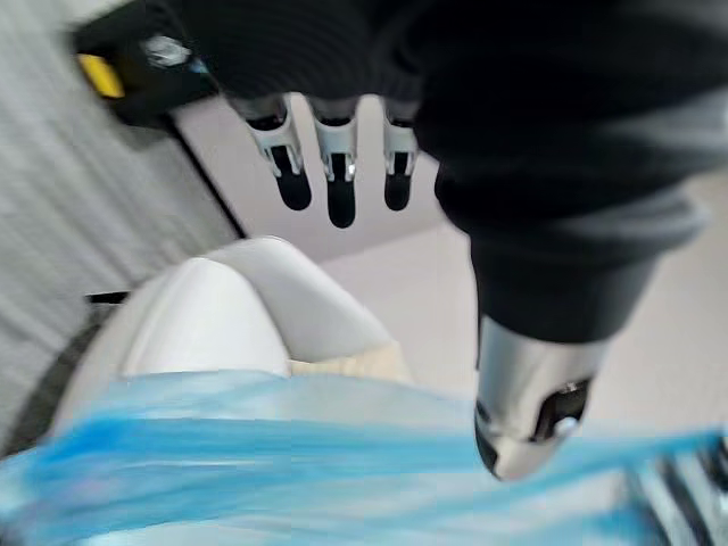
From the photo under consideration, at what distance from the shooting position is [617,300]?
0.145 ft

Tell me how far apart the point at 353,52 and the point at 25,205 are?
3.278 ft

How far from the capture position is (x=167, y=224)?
3.824 feet

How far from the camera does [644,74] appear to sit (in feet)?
0.12

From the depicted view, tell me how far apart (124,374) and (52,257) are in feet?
1.43

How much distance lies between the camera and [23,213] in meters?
0.71

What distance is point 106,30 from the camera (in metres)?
0.94

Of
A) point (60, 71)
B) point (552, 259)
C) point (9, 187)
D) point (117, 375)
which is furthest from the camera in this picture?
point (60, 71)

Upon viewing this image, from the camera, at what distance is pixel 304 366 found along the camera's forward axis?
37.33 inches

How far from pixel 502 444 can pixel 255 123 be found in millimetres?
125

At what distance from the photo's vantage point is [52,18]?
2.929 ft

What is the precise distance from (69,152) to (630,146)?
3.855ft

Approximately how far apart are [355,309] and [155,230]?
69.3 cm

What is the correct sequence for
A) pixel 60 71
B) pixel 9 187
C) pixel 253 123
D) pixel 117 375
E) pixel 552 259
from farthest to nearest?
1. pixel 60 71
2. pixel 9 187
3. pixel 117 375
4. pixel 253 123
5. pixel 552 259

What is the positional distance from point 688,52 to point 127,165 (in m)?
1.32

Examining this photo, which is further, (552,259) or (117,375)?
(117,375)

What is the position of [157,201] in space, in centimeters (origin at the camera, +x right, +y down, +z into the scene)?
(-71.6, -26.4, 114.6)

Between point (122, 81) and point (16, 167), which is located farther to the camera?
point (122, 81)

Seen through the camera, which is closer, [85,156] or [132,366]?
[132,366]

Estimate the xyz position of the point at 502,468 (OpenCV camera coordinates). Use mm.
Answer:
(24, 36, 66)

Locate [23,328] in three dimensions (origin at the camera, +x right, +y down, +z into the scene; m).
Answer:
(-0.665, 0.088, 0.650)

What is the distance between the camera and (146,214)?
107.1cm

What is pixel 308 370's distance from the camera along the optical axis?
93.7cm
